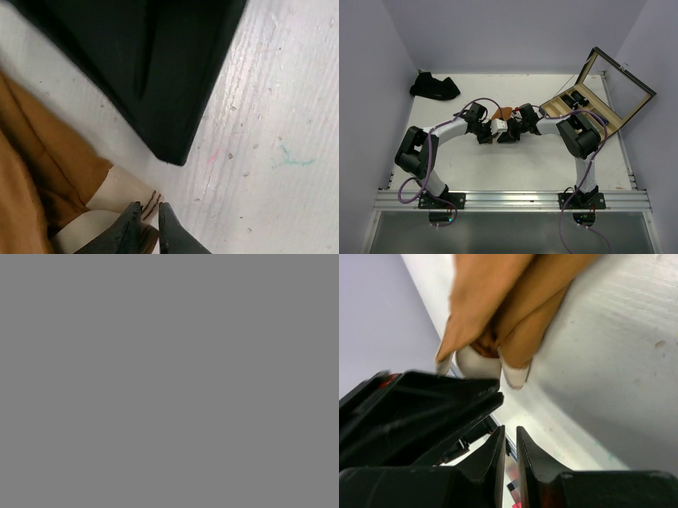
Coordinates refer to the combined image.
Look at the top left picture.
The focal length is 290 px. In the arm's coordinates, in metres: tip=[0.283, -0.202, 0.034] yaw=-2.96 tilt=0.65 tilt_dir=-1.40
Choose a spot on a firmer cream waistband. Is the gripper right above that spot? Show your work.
Firmer cream waistband: at (119, 192)
Going straight down, the gripper lands at: (151, 201)
Error right in the image ≈ -0.017 m
Error up in the image ≈ 0.006 m
Image right, in the arm's axes = (cos(yaw), sin(yaw)) = (cos(-2.96), sin(-2.96)) = (-0.984, -0.181)
Image up, in the arm's axes = (-sin(yaw), cos(yaw)) = (0.181, -0.984)
Move = error right · image right + error up · image up = -0.017 · (-0.984, -0.181) + 0.006 · (0.181, -0.984) = (0.018, -0.003) m
New position = tip + move = (0.283, -0.202) + (0.018, -0.003) = (0.301, -0.205) m
Distance to move = √(0.018² + (-0.003)²) = 0.018 m
Lined up (within 0.02 m)? 0.018 < 0.02, so yes
